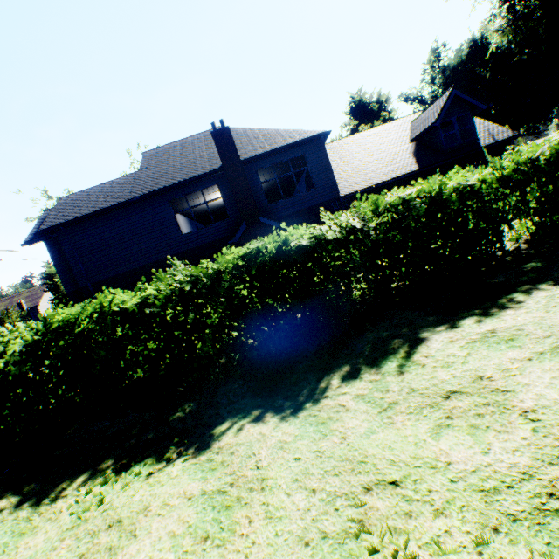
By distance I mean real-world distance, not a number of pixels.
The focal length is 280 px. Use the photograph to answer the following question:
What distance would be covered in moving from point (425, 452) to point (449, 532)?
0.74 meters

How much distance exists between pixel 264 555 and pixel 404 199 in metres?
5.82

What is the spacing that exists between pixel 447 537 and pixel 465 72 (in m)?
67.9

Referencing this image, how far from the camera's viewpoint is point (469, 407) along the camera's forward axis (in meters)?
2.89

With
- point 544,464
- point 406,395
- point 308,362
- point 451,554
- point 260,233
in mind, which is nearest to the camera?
point 451,554

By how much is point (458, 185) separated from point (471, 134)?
555 inches

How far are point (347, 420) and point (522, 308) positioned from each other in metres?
3.09

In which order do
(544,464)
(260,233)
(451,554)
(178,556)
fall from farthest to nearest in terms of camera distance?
(260,233) > (178,556) > (544,464) > (451,554)

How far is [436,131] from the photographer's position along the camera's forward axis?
52.0ft

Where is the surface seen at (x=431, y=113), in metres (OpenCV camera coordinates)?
(8.80, -9.66, 16.23)

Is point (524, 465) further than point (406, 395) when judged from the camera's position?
No

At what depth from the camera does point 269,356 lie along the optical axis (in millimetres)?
5988

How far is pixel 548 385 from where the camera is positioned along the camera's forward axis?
2.68 metres

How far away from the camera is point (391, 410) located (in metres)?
3.38

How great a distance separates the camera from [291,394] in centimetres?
450

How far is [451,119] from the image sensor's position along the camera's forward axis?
1569 centimetres

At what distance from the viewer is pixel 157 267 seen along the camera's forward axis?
15.4m

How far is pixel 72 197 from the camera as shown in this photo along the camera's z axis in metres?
16.9

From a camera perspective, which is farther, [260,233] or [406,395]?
[260,233]

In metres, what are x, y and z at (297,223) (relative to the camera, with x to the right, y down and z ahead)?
(1.00, -3.14, 15.57)

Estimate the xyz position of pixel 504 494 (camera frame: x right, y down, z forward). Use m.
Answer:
(1.65, 1.58, 2.05)

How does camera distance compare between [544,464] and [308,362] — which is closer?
[544,464]

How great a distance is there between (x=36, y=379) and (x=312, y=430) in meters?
6.03
